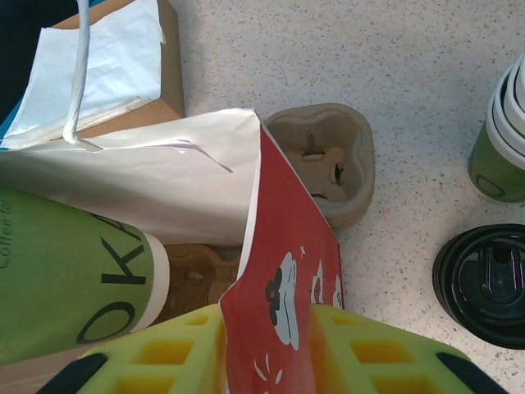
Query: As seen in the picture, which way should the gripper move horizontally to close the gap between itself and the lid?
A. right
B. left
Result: A
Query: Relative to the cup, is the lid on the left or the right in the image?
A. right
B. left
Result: A
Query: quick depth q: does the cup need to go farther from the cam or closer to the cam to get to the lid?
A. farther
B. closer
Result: A
